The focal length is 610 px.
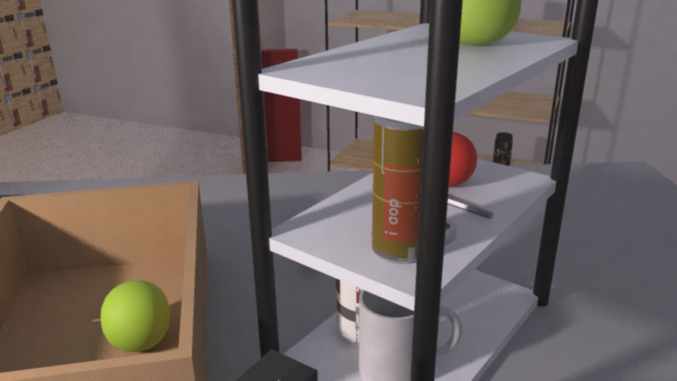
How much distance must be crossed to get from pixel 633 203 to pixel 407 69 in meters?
0.70

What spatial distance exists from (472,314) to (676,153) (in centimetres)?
213.5

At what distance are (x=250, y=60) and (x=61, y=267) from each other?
521mm

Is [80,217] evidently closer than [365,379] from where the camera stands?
No

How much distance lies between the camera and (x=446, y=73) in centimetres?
40.6

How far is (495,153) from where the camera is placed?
2.19 meters

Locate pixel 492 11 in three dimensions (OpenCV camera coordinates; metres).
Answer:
(0.146, -0.170, 0.577)

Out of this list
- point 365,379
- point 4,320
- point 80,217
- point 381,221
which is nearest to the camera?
point 381,221

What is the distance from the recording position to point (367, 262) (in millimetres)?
553

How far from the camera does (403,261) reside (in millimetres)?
545

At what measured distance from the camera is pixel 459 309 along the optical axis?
0.76 m

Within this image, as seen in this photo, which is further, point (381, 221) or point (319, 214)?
point (319, 214)

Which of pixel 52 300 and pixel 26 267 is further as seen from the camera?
pixel 26 267

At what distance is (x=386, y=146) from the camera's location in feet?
1.65

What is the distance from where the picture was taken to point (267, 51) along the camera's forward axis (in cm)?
274.9

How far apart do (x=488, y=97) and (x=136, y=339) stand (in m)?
0.46

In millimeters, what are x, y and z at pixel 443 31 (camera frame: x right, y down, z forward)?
(68, -103, 394)

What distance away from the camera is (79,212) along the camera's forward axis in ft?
2.74

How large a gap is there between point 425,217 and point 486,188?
0.26 metres

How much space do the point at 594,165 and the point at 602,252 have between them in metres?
0.35

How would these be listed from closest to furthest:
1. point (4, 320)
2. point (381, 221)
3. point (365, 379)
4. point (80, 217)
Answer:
point (381, 221) → point (365, 379) → point (4, 320) → point (80, 217)

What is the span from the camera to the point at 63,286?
0.83 meters

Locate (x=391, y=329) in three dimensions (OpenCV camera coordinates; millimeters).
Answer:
(52, 136, 593)
